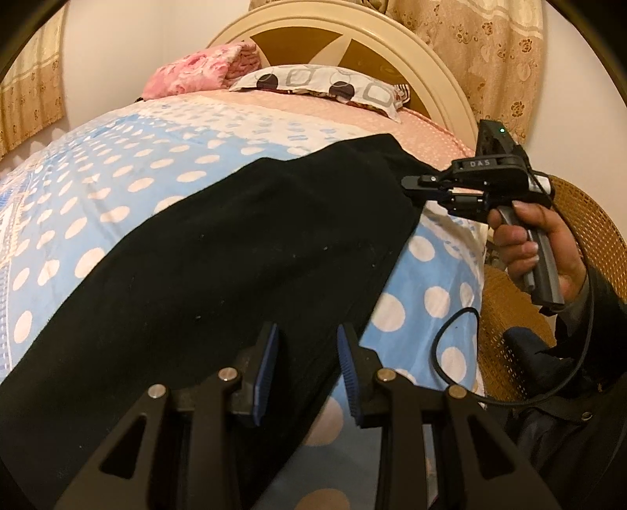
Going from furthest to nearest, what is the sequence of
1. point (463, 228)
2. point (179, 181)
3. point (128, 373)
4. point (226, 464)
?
point (463, 228), point (179, 181), point (128, 373), point (226, 464)

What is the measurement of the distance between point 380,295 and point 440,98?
98.2cm

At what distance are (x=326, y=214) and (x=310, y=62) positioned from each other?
1.172 meters

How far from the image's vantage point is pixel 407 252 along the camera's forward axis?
0.692ft

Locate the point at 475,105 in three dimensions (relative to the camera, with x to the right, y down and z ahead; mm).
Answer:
(682, -653, 610)

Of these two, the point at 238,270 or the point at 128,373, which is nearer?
the point at 128,373

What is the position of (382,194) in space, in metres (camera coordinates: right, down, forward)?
(0.077, -0.075, 0.228)

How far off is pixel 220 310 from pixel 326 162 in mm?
172

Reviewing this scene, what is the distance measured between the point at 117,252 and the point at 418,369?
8.29 inches

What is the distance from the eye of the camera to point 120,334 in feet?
0.289

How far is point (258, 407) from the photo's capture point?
6.3 cm

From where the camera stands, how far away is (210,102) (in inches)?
20.84

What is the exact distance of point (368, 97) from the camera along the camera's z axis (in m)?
0.580

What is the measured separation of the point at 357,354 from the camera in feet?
0.286

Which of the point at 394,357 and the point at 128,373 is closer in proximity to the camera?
the point at 128,373

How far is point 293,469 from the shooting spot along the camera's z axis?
9.0 cm

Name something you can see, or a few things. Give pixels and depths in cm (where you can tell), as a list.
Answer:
- patterned pillow (325, 84): 60.5 cm
- thin black cable (436, 342)
- headboard (428, 67)
- wicker chair (588, 220)
- bed (129, 184): 20.5 cm
- black pants (243, 251): 13.8 cm

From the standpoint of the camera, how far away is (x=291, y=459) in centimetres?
9.4
